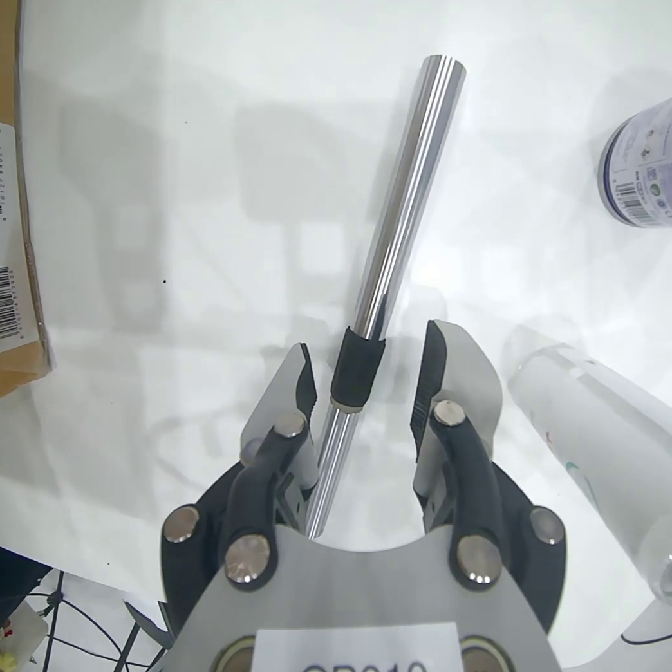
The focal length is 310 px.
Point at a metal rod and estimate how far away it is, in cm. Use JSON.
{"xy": [409, 199], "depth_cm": 12.3}
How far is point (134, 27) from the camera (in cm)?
11.0
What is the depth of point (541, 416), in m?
0.123
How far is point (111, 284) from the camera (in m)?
0.148
